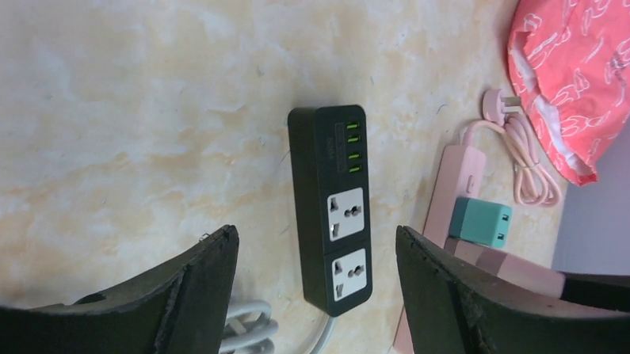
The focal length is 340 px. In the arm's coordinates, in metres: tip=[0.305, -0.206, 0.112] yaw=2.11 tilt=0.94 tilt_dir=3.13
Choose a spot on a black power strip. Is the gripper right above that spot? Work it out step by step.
Black power strip: at (328, 128)
Where the gripper would land: (229, 205)
Error right in the image ≈ 0.057 m
Error up in the image ≈ 0.051 m
Image right, in the arm's axes = (cos(yaw), sin(yaw)) = (cos(2.11), sin(2.11)) = (-0.513, 0.858)
Image up, in the arm's axes = (-sin(yaw), cos(yaw)) = (-0.858, -0.513)
Move = error right · image right + error up · image up = 0.057 · (-0.513, 0.858) + 0.051 · (-0.858, -0.513) = (-0.073, 0.023) m
Target = tip + move = (0.305, -0.206) + (-0.073, 0.023) = (0.232, -0.183) m
Distance to move = √((-0.073)² + 0.023²) = 0.077 m
Lined up (within 0.02 m)? 0.077 ≥ 0.02, so no
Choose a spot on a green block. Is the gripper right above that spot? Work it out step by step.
Green block: at (482, 218)
Where the gripper would land: (229, 205)
Error right in the image ≈ 0.222 m
Error up in the image ≈ -0.024 m
Image right, in the arm's axes = (cos(yaw), sin(yaw)) = (cos(2.11), sin(2.11)) = (-0.513, 0.858)
Image up, in the arm's axes = (-sin(yaw), cos(yaw)) = (-0.858, -0.513)
Move = error right · image right + error up · image up = 0.222 · (-0.513, 0.858) + (-0.024) · (-0.858, -0.513) = (-0.093, 0.203) m
Target = tip + move = (0.305, -0.206) + (-0.093, 0.203) = (0.212, -0.003) m
Distance to move = √((-0.093)² + 0.203²) = 0.223 m
Lined up (within 0.02 m)? 0.223 ≥ 0.02, so no
